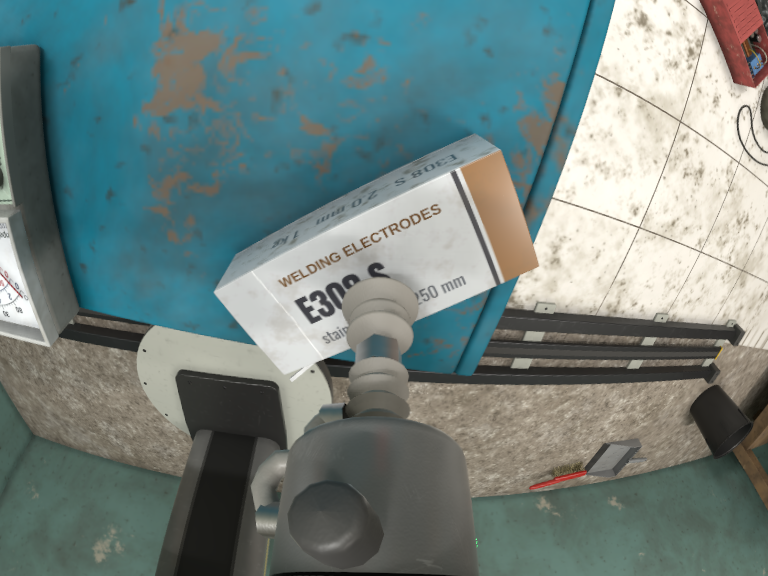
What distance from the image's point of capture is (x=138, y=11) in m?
0.105

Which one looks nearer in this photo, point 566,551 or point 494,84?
point 494,84

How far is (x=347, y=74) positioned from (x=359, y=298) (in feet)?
0.275

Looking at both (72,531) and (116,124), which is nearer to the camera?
(116,124)

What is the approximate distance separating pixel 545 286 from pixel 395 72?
90.4cm

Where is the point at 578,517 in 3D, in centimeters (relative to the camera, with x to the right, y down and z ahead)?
(90.7, 107.0, 142.2)

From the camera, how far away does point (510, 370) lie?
3.456 feet

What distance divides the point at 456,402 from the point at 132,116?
1151 mm

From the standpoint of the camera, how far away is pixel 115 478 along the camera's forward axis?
126.0cm

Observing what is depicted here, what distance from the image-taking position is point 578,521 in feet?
4.605

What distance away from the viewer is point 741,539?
3.790 ft

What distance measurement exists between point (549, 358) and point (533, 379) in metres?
0.079

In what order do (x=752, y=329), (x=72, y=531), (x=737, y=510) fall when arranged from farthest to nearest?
(x=737, y=510) → (x=752, y=329) → (x=72, y=531)

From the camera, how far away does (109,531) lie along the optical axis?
3.447 ft

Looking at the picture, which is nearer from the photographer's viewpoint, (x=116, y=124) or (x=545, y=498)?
(x=116, y=124)

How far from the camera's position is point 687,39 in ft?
1.907

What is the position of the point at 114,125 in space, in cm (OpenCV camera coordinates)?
(-11.7, -7.0, 12.9)

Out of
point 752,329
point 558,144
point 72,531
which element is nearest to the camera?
point 558,144

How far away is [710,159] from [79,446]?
259.1cm

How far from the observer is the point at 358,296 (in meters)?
0.118

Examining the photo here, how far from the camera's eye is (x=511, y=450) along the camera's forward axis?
4.340ft

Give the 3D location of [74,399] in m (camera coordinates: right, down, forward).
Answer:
(-1.194, 0.430, 1.112)

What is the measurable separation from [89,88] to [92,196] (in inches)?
2.04
